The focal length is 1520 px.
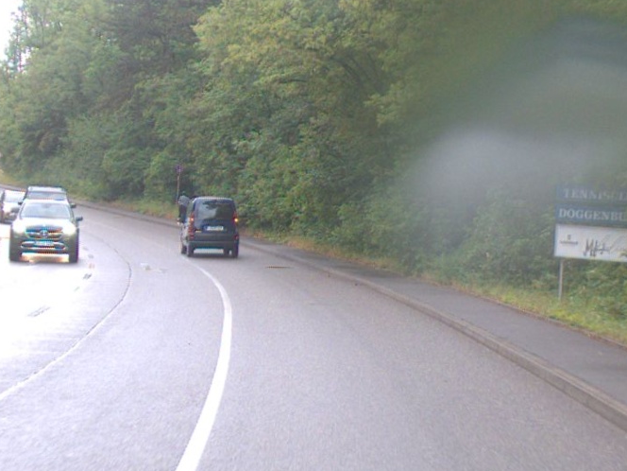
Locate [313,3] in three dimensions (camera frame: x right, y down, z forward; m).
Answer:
(0.03, -6.06, 41.77)

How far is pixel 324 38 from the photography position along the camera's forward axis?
133 feet

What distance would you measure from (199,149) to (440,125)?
3129 cm

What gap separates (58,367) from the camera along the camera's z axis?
1609 cm

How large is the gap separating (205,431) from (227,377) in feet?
12.6

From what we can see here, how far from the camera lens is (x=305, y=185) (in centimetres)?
5045

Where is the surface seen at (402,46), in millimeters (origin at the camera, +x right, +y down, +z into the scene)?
(2343, -4672, 39632)

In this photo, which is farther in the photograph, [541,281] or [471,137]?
[471,137]

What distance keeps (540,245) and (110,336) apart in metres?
10.8

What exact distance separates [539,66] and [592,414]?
22.8m

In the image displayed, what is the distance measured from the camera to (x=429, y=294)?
2878 centimetres

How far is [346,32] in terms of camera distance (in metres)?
40.7

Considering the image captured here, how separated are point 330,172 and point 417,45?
60.0ft

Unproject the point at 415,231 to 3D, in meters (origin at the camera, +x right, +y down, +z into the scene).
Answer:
(2.38, -0.09, 35.58)

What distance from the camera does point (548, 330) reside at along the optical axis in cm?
1996

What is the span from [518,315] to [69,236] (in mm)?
22572

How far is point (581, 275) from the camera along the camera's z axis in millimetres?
27556

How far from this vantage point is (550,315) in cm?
2246

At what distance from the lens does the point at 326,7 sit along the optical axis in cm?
4179
